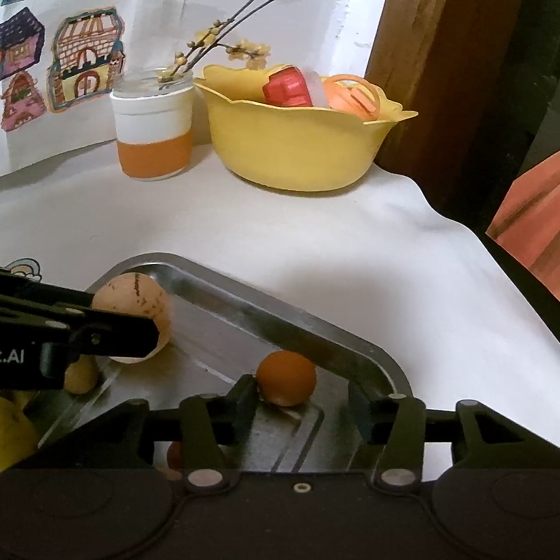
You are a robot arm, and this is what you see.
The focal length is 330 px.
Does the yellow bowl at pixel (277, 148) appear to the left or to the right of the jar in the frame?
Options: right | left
right
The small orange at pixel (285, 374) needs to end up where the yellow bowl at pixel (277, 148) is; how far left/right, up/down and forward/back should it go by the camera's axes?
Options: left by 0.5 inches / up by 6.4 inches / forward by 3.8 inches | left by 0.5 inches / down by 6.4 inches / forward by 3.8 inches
left by 0.5 inches / up by 6.4 inches / forward by 3.8 inches
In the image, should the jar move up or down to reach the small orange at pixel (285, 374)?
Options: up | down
down
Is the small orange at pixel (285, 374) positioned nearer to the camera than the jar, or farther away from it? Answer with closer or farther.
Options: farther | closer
closer
